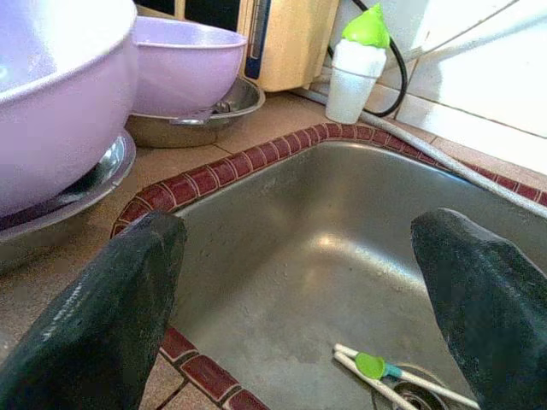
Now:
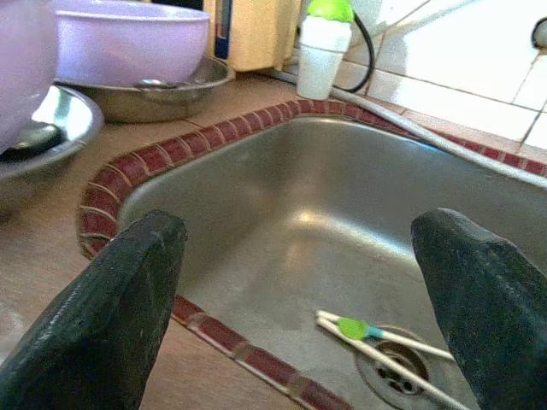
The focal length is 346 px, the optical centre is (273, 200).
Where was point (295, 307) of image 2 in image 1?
[312, 337]
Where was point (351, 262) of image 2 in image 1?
[371, 292]
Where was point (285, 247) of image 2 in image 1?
[304, 272]
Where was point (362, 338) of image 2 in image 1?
[380, 377]
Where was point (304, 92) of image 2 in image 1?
[333, 116]
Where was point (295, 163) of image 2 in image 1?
[319, 187]
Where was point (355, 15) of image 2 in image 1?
[391, 41]
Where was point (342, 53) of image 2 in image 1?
[375, 78]
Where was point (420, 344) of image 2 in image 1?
[440, 388]
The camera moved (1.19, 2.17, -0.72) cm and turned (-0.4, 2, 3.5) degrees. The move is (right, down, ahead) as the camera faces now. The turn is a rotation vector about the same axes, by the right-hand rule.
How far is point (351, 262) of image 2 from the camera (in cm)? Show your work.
Match in image 1: (371, 292)
Lens distortion: small
With the camera's turn undone = (371, 292) rotated by (0.4, -2, -3.5) degrees = (363, 283)
Disparity in y = 283 - 262 = 21 px
Pixels from centre = 283 - 200 = 83 px
Depth = (focal length · move down - pixels from centre · move ahead) / disparity = (346 · 2.17 - 83 · (-0.72)) / 21 = (750.82 - (-59.76)) / 21 = 810.58 / 21 = 38.6 cm
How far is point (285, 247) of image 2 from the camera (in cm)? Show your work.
Match in image 1: (304, 272)
Lens distortion: small
With the camera's turn undone = (304, 272) rotated by (0.4, -2, -3.5) degrees = (296, 268)
Disparity in y = 268 - 247 = 21 px
Pixels from centre = 268 - 200 = 68 px
Depth = (focal length · move down - pixels from centre · move ahead) / disparity = (346 · 2.17 - 68 · (-0.72)) / 21 = (750.82 - (-48.96)) / 21 = 799.78 / 21 = 38.1 cm
